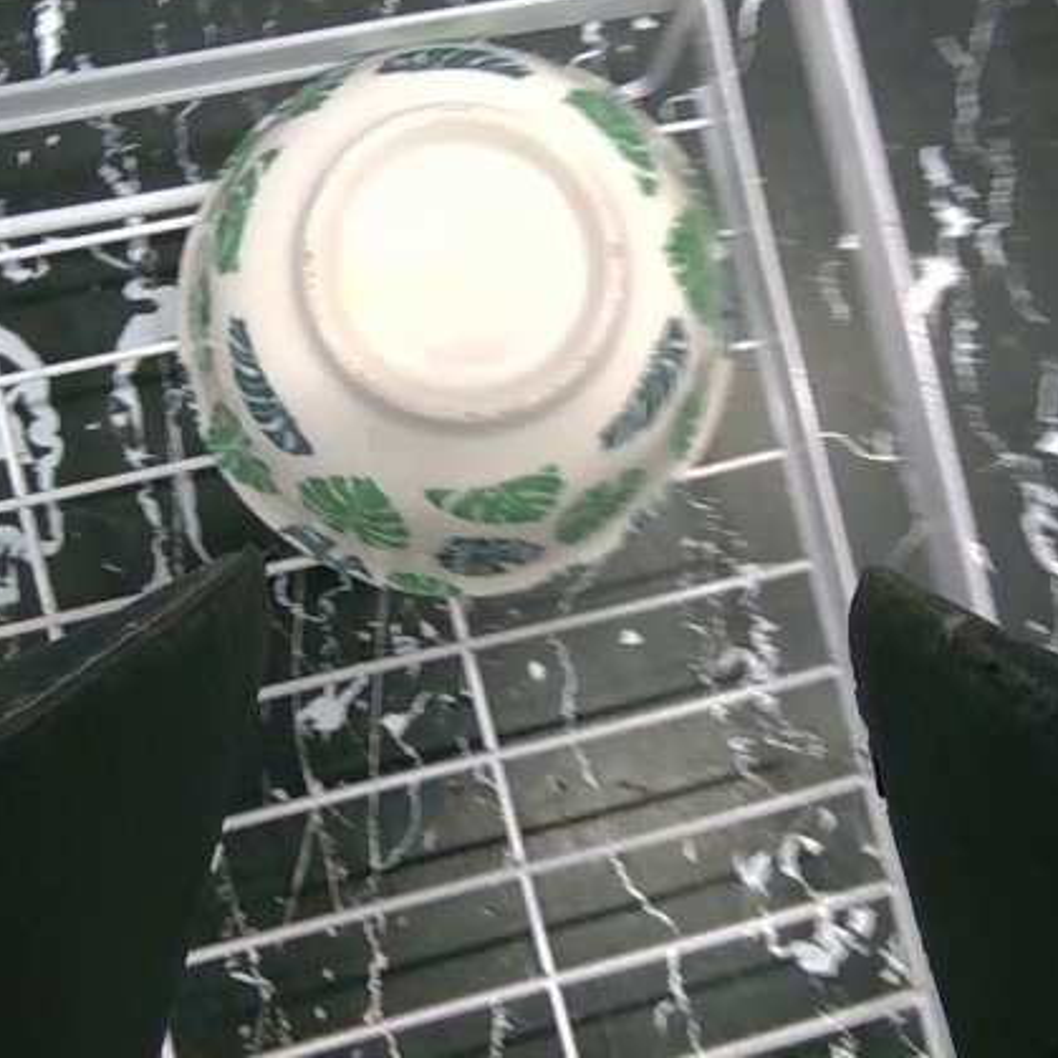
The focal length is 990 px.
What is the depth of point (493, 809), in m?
0.264
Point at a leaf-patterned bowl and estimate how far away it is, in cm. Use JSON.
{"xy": [455, 314], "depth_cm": 16.7}
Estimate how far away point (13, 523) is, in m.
0.251
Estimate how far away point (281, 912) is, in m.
0.257
